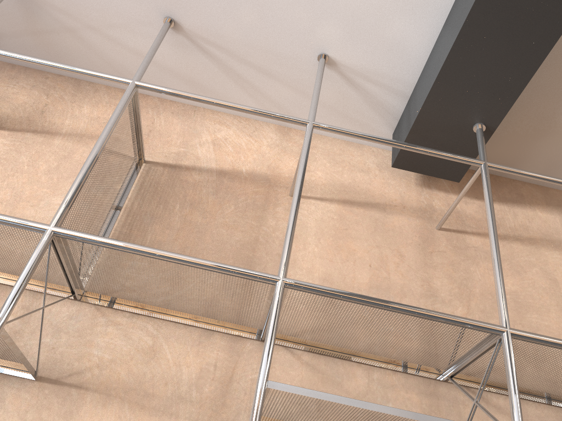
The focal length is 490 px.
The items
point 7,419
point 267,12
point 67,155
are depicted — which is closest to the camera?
point 7,419

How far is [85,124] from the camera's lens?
1.87 metres

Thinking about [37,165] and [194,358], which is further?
[37,165]

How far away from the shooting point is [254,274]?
117 centimetres

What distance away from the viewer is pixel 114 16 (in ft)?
5.76

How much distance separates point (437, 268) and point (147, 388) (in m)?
1.03

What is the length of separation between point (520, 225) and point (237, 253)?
112 cm

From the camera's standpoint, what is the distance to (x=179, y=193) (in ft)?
5.72

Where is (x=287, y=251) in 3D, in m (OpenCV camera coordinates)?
(0.02, 0.10, 1.22)

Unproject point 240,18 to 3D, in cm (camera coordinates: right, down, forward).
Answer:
(-14, -66, 168)

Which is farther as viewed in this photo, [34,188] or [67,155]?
[67,155]

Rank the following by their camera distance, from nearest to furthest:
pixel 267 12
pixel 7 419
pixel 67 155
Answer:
pixel 7 419 → pixel 267 12 → pixel 67 155

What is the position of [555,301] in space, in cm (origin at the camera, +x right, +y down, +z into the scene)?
(97, 33, 171)

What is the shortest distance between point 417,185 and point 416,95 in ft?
1.26

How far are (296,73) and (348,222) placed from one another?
0.59 metres

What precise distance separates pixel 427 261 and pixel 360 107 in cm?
64

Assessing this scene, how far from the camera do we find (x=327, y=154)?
1973 mm

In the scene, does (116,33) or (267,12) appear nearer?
(267,12)

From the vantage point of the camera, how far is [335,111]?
75.9 inches

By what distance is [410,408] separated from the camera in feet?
4.62

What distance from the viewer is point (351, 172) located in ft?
6.35

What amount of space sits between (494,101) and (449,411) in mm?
965

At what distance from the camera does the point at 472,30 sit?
1385mm
